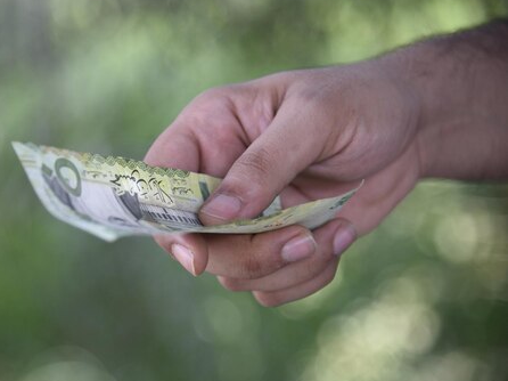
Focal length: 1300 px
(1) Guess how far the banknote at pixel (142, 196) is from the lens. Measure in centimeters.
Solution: 57.0 centimeters
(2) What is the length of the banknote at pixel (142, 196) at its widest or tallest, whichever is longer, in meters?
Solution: 0.135 meters
